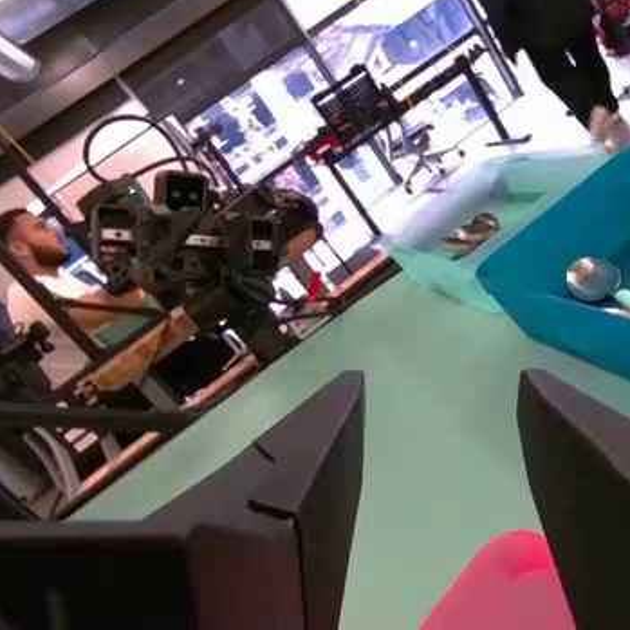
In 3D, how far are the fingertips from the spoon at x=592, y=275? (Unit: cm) approx 37.6 centimetres
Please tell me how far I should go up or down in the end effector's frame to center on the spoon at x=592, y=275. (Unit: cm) 7.8 centimetres down
